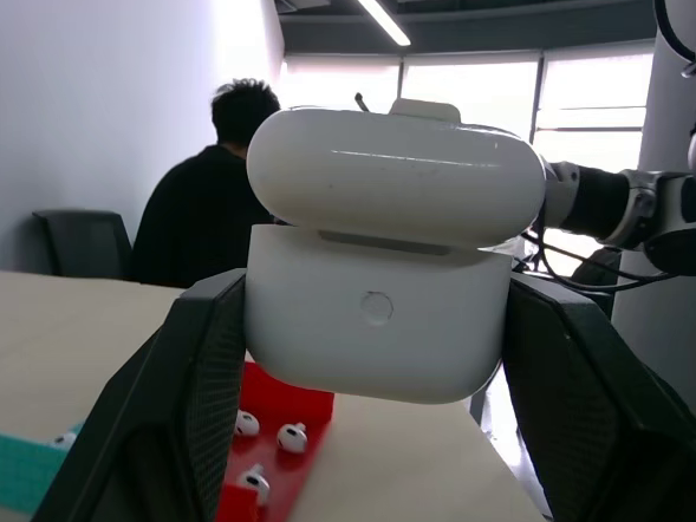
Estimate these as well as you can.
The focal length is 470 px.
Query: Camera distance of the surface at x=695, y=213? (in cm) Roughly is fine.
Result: The surface at x=695, y=213 is at a depth of 34 cm.
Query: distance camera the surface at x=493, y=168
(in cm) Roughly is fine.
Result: Seen from the camera, the surface at x=493, y=168 lies at a depth of 8 cm.
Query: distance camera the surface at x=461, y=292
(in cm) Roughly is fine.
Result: Measured from the camera, the surface at x=461, y=292 is 9 cm away.
